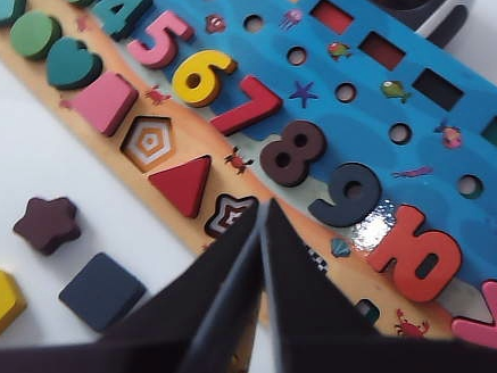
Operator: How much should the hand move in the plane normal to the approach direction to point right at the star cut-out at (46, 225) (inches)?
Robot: The alignment correction needed for the star cut-out at (46, 225) in gripper coordinates is 5.2 in left and 3.8 in down.
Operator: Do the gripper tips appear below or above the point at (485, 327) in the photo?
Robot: The gripper tips appear above the point at (485, 327) in the photo.
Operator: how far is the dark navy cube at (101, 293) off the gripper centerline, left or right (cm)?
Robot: For the dark navy cube at (101, 293): 9.4 cm left.
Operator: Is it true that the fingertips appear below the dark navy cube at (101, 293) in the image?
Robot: No.
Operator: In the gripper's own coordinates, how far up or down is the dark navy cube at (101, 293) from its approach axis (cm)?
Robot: The gripper's vertical error to the dark navy cube at (101, 293), expressed in its own frame, is 11.7 cm down.
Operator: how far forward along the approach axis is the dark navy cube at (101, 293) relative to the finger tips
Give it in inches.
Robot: 3.9 in.
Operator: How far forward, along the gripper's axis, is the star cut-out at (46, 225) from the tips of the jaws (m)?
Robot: Looks like 0.131 m.
